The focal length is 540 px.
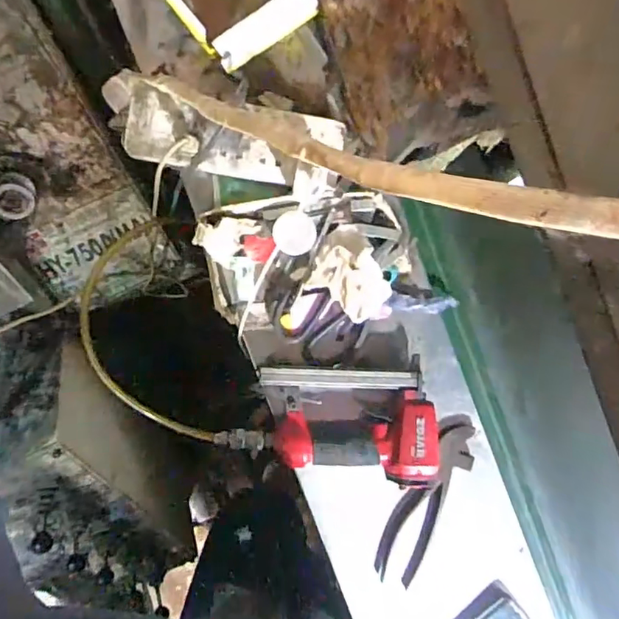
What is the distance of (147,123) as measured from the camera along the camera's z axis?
0.518m

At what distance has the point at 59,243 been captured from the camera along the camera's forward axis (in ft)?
2.058

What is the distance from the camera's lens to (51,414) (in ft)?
1.890

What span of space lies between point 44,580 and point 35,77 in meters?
0.508

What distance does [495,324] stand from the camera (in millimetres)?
611

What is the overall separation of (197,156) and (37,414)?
319 mm

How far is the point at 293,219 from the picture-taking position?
53.9 cm

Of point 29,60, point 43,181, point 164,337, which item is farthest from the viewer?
point 164,337

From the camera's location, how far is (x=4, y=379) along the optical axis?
0.574 meters

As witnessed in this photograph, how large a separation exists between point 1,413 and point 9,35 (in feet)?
1.209

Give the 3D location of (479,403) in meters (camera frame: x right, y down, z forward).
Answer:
(0.194, 0.107, 0.617)

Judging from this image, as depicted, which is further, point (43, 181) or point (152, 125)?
point (43, 181)

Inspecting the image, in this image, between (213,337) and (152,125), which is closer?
(152,125)

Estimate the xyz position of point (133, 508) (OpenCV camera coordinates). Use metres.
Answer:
(-0.213, 0.240, 0.652)

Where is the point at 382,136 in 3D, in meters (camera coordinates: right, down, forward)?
(0.069, -0.162, 0.506)

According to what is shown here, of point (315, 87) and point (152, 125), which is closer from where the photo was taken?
point (152, 125)

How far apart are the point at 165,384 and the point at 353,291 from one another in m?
0.346

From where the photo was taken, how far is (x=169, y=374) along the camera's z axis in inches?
29.75

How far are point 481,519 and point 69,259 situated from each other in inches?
22.69

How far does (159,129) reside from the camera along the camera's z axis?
0.519m

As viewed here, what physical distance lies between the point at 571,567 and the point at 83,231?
68.0 centimetres

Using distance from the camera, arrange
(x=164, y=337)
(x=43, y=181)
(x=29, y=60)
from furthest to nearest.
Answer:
(x=164, y=337)
(x=43, y=181)
(x=29, y=60)

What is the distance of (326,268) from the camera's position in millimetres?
542
